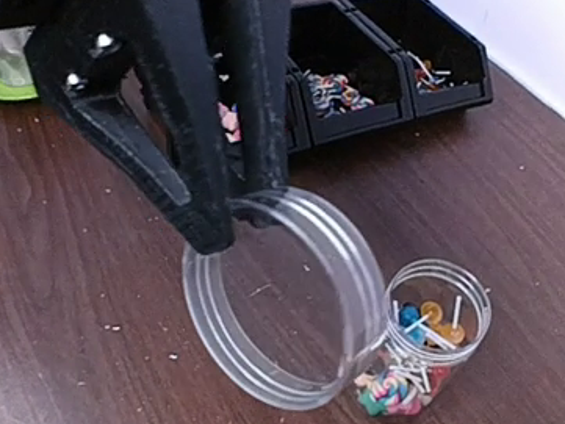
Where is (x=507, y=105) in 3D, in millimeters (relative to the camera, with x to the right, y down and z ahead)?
(283, -133, 618)

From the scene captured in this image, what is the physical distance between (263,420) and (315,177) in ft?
0.790

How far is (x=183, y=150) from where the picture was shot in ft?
0.436

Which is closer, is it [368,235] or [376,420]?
[376,420]

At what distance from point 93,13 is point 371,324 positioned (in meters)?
0.108

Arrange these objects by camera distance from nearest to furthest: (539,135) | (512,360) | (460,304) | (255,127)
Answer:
1. (255,127)
2. (460,304)
3. (512,360)
4. (539,135)

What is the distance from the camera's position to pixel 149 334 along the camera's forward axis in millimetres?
388

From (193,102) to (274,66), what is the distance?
0.034m

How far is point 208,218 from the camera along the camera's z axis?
0.460 feet

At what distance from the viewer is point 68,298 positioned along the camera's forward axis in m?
0.400

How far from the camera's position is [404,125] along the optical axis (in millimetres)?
570

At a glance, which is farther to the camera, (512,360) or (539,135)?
(539,135)

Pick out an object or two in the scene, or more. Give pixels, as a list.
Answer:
- small clear jar [429, 324]

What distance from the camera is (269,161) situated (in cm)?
15.1

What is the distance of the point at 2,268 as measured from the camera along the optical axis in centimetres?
41.0

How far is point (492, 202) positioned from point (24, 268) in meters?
0.441

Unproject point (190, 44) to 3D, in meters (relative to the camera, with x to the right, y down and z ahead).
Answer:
(-0.023, -0.041, 0.124)

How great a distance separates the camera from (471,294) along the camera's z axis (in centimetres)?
30.1
